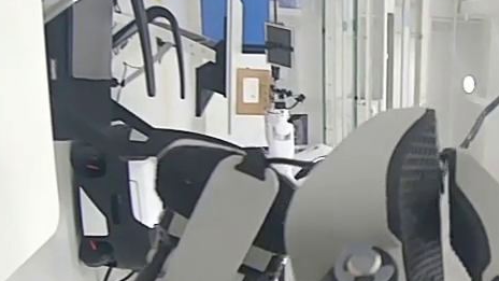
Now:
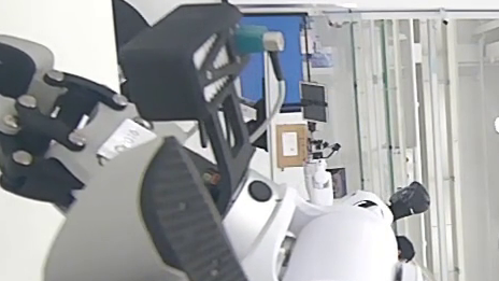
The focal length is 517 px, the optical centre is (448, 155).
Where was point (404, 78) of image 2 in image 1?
[375, 27]
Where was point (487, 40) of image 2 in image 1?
out of view
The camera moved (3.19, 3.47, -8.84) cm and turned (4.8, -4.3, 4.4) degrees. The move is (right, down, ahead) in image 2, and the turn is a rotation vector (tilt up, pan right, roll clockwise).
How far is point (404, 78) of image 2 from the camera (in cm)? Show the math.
Match in image 1: (375, 27)
Lens distortion: small
Without the rotation = (375, 27) rotated by (-4.8, 4.3, -4.4) degrees = (407, 77)
Shift in x = 407 - 404 = 3 px, too small to triangulate
Depth ≈ 625.4 cm
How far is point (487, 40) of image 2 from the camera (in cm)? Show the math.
Match in image 1: out of view, so can't triangulate
Depth ≈ 606.2 cm
